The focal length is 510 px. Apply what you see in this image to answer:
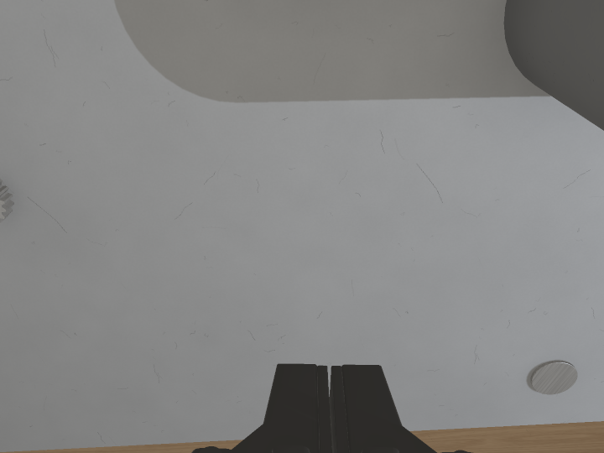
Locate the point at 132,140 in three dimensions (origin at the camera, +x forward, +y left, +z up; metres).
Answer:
(0.212, 0.070, 0.036)

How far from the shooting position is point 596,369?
0.888 feet

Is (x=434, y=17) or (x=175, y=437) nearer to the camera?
(x=434, y=17)

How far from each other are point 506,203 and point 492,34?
0.237ft

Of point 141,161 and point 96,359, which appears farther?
point 96,359

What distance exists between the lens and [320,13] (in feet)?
0.612

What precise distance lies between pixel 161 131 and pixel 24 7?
0.212 ft

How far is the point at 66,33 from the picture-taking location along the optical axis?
19.2 cm

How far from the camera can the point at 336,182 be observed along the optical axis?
220 mm

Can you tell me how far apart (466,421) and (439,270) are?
108mm

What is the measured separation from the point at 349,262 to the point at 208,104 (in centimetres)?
9.6

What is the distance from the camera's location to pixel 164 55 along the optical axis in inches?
7.68

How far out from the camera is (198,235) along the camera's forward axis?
9.22 inches

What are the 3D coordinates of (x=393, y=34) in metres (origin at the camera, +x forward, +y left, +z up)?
(0.190, -0.034, 0.071)

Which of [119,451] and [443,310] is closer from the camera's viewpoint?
[443,310]

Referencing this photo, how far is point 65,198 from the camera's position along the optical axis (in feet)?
0.741

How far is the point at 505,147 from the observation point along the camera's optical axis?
211 millimetres
